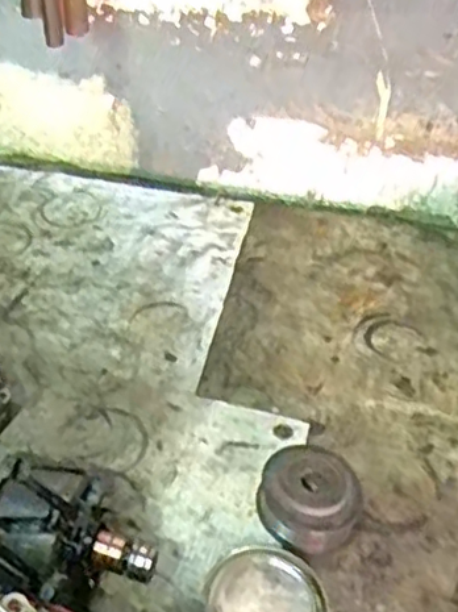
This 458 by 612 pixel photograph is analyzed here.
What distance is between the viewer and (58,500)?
0.471m

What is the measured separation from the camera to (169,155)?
2.992 ft

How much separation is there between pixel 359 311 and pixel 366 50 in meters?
0.264

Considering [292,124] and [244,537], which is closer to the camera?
[244,537]

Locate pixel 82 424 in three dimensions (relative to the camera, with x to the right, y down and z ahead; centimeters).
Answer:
(-12.0, 9.6, 61.7)

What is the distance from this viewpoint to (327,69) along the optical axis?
80.4 centimetres

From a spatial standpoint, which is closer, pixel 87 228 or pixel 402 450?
pixel 402 450

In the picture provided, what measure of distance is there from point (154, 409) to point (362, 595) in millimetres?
205

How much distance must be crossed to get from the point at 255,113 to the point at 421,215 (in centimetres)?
21.6

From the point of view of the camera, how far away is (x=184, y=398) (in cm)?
64.8

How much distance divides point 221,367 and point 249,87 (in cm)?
33.4

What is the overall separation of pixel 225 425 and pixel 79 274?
0.235 metres

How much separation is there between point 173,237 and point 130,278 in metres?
0.074

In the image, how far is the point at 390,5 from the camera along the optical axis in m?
0.748

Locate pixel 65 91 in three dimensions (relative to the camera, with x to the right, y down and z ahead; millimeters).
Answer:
(-194, -255, 875)

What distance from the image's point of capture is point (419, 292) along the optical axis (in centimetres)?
76.9

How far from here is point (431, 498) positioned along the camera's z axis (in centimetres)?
59.7

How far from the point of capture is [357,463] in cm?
61.3

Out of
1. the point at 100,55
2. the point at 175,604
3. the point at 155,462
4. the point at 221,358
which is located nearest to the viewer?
the point at 175,604

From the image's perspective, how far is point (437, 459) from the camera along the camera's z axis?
623mm

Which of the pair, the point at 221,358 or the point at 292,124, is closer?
the point at 221,358

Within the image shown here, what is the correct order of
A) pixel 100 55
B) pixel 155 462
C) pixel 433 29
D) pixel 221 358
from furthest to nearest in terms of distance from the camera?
1. pixel 100 55
2. pixel 433 29
3. pixel 221 358
4. pixel 155 462

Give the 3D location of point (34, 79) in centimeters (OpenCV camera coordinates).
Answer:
(-23.1, -27.1, 87.4)
